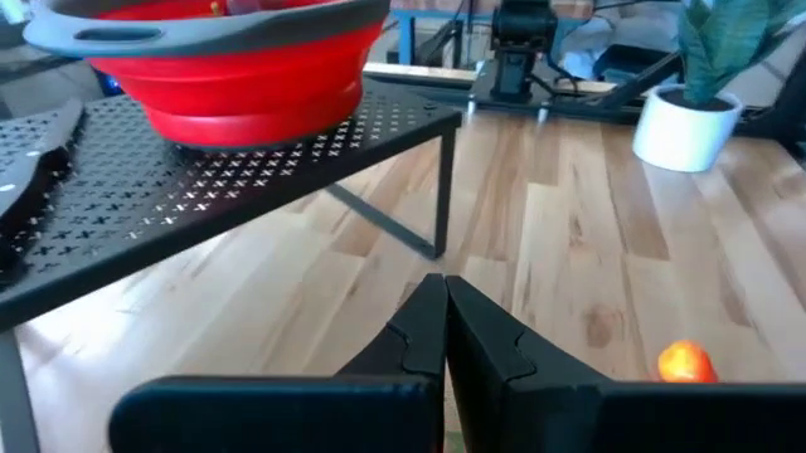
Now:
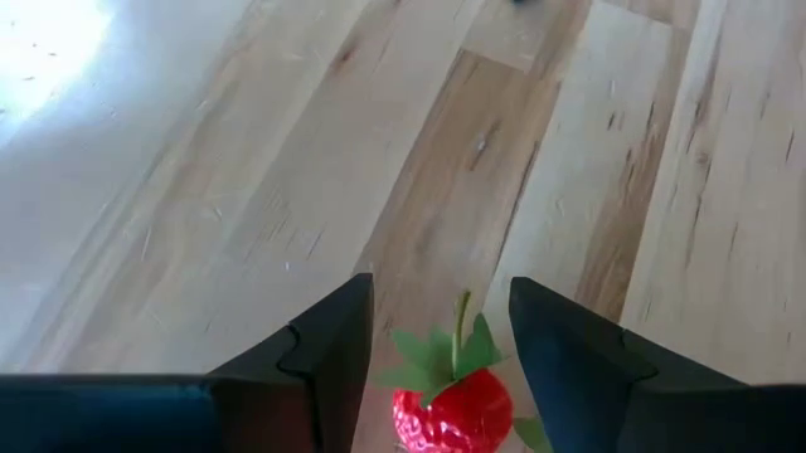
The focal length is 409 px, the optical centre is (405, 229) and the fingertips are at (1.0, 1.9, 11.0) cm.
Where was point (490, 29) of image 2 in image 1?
[421, 272]
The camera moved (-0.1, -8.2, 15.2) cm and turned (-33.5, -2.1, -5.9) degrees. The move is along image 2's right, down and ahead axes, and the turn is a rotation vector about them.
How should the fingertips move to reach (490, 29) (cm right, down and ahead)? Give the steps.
In image 1: (421, 272)
Lens distortion: small
Without the rotation = (421, 272) rotated by (33.5, 2.1, 5.9) degrees = (448, 19)
Disparity in x = 448 - 490 = -42 px
Pixels from centre = 448 - 405 = 43 px
Depth = (focal length * move right - pixels from centre * move ahead) / disparity = (409 * (-0.1) - 43 * 15.2) / (-42) = (-40.9 - 653.6) / (-42) = -694.5 / (-42) = 16.5 cm
Right of the camera = (x - centre x) * depth / focal length = (490 - 405) * 16.5 / 409 = 3.4 cm
Down from the camera = (y - centre y) * depth / focal length = (29 - 229) * 16.5 / 409 = -8.1 cm
Offset = (right, down, depth) - fingertips = (3.4, -8.1, 16.5) - (1.0, 1.9, 11.0) = (2.4, -10.0, 5.5) cm
Between the fingers? no
